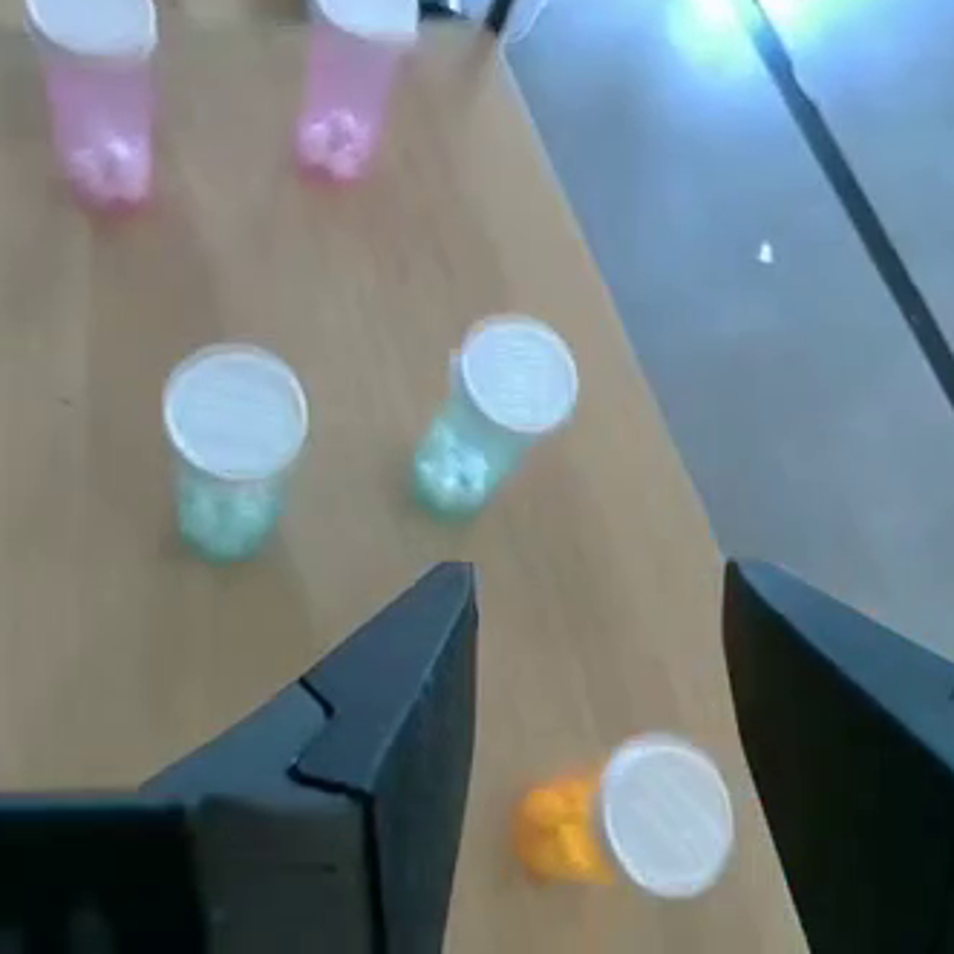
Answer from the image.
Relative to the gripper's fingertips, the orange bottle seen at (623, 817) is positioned 0.7 cm right, 6.8 cm down and 3.8 cm forward.
